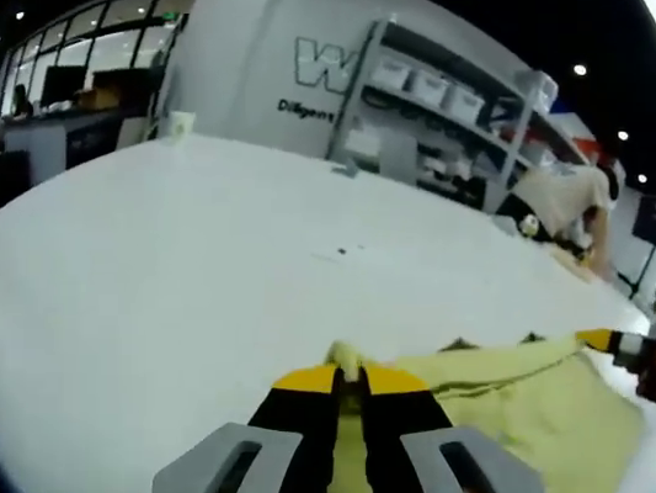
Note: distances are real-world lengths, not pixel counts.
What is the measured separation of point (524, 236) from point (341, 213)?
897mm

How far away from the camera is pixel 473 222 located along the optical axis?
68.0 cm

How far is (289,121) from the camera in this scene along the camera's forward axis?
224.2cm

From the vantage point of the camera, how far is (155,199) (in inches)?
10.99

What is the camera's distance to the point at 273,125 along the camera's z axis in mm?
2239

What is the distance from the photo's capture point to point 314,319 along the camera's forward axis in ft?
0.604

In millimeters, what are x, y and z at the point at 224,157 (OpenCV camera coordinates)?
(-241, -205, 547)

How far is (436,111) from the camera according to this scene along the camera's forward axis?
1686mm

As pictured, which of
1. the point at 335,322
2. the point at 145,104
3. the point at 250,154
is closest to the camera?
the point at 335,322

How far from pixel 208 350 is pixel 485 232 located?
2.329 feet

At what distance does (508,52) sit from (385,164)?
252.7 cm

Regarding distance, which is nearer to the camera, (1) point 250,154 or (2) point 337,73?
(1) point 250,154

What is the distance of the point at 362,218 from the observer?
40.7 centimetres

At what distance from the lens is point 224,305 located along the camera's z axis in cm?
17.1

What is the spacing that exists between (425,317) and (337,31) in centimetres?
261.8

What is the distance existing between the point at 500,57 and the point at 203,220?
3.393 metres

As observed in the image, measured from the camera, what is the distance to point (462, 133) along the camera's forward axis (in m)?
2.339

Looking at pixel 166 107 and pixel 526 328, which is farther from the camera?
pixel 166 107

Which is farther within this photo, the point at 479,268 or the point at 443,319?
the point at 479,268

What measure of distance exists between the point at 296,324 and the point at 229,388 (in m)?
0.069

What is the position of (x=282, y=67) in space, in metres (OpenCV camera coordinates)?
(-0.447, -1.637, 1.970)

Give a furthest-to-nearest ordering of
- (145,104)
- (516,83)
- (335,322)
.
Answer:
1. (516,83)
2. (145,104)
3. (335,322)

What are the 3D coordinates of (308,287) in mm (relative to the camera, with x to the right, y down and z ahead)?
(-17, 34, 216)
